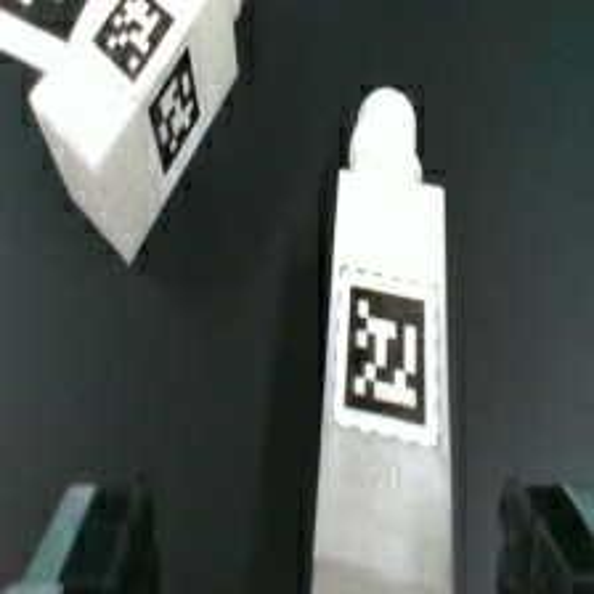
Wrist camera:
further back: the point at column 165, row 232 or the point at column 266, row 486: The point at column 165, row 232
less depth (the point at column 51, row 229 vs the point at column 372, row 144): The point at column 372, row 144
depth to the point at column 491, row 470: 13.0 cm
the point at column 234, row 316 camera depth: 14.4 cm
the point at column 165, row 232 ↔ the point at column 372, row 144 distance: 7.7 cm
the point at column 202, row 518 depth (from camera): 12.5 cm
